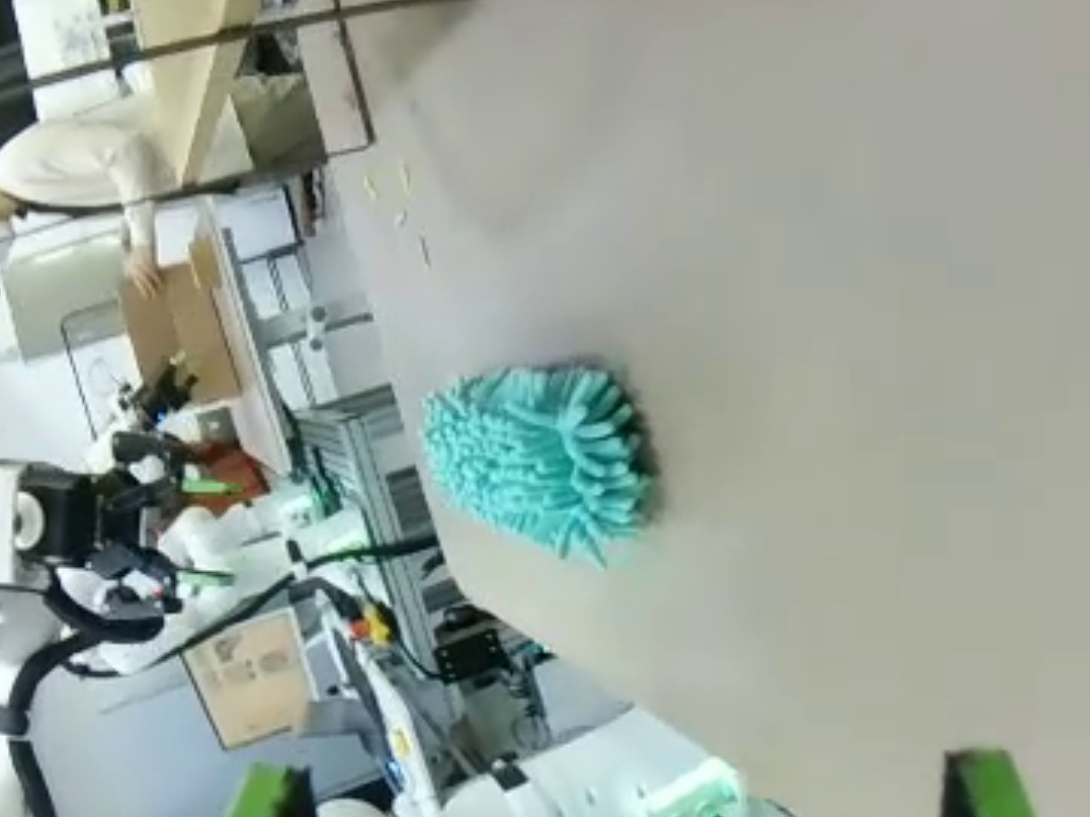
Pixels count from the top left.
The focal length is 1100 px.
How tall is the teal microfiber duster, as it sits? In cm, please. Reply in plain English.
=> Its top is 6.0 cm up.
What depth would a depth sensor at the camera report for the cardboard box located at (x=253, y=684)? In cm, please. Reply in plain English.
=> Somewhere near 309.7 cm.
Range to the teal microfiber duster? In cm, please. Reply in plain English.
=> That's 57.0 cm.
